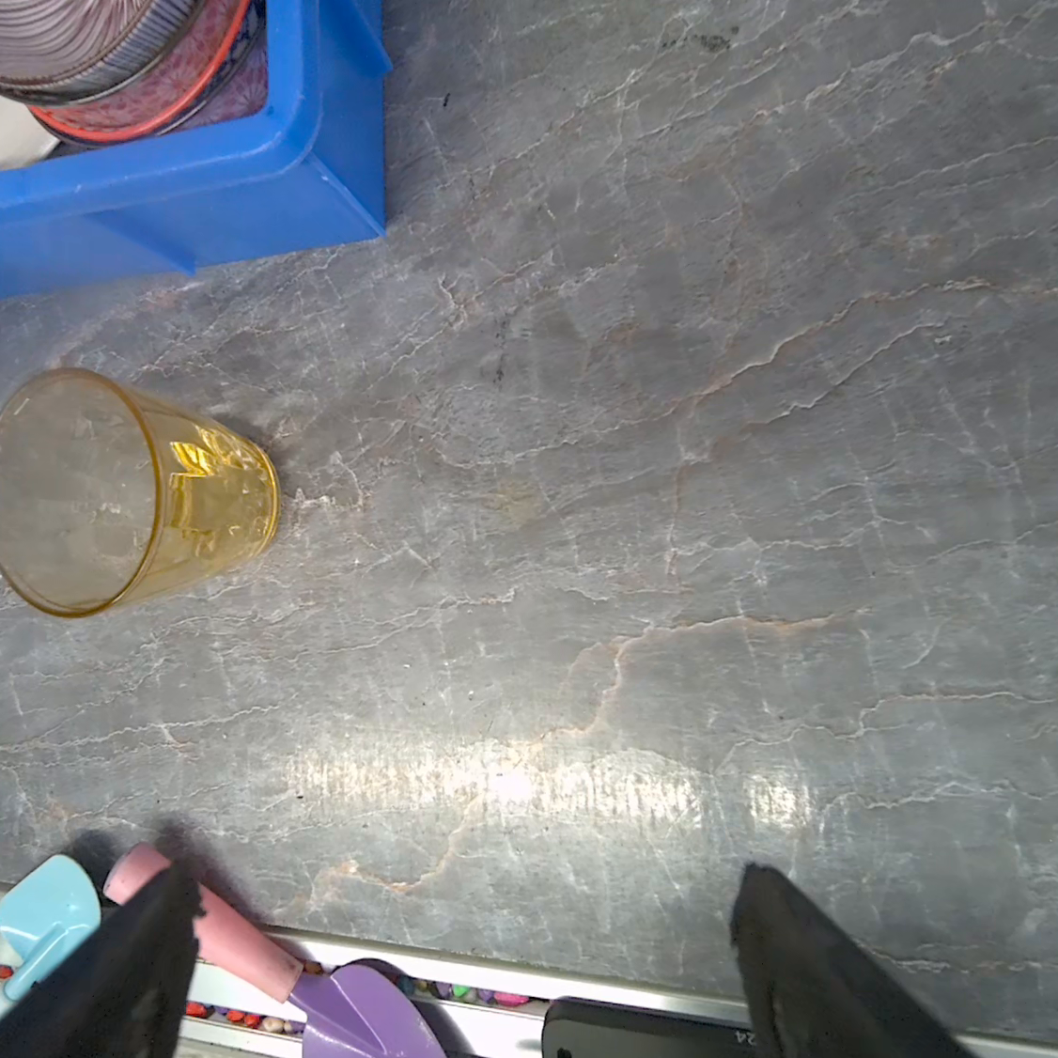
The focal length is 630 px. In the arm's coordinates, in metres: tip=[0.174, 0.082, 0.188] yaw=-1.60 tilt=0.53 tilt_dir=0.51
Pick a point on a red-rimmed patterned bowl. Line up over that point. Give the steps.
Red-rimmed patterned bowl: pixel (150, 103)
Where the gripper would land: (581, 665)
Gap right in the picture: about -0.128 m
Gap up in the picture: about 0.182 m
Picture right, in the arm's axes = (cos(yaw), sin(yaw)) = (cos(-1.60), sin(-1.60)) = (-0.029, -1.000)
Picture up, in the arm's axes = (-sin(yaw), cos(yaw)) = (1.000, -0.029)
Move = gap right * picture right + gap up * picture up = -0.128 * (-0.029, -1.000) + 0.182 * (1.000, -0.029) = (0.186, 0.123) m
New position = tip + move = (0.174, 0.082) + (0.186, 0.123) = (0.360, 0.205) m
Distance to move = sqrt(0.186^2 + 0.123^2) = 0.223 m
Already lined up (within 0.02 m)? 0.223 >= 0.02, so no
